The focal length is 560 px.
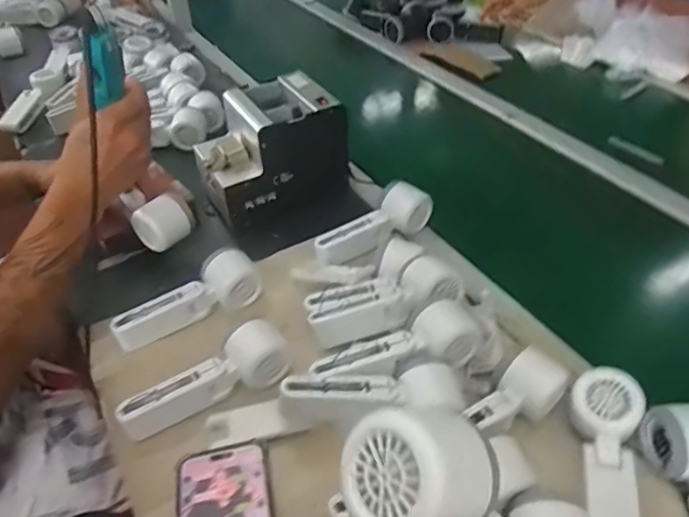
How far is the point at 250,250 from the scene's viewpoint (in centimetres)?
76.1

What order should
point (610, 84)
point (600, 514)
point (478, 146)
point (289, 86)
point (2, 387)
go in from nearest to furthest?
1. point (600, 514)
2. point (2, 387)
3. point (289, 86)
4. point (610, 84)
5. point (478, 146)

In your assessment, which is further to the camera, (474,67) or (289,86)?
(474,67)

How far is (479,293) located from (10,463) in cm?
59.7

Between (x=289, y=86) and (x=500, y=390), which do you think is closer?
(x=500, y=390)

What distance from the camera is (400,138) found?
2139 millimetres

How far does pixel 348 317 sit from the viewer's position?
59.2 cm

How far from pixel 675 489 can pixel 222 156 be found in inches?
24.17

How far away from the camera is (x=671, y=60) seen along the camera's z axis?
1074 mm

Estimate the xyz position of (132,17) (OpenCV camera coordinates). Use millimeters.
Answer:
(-470, -534, 1243)

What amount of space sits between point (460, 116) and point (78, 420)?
1696 millimetres

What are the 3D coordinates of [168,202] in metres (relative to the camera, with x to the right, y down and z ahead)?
(-0.215, -0.068, 0.686)

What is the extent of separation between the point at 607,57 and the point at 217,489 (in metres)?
1.099

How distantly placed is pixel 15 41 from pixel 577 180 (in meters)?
1.888

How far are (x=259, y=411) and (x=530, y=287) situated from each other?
201.5 cm

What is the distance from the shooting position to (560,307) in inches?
90.93

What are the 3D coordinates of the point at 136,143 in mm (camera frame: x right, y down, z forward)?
(-223, -123, 599)

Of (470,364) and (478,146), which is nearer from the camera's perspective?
(470,364)

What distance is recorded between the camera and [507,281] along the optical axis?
2.360 m

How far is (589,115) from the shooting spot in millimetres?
1193

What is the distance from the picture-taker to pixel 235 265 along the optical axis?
0.647 meters

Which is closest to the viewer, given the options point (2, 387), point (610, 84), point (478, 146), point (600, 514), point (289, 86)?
point (600, 514)

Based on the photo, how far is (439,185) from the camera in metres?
2.216
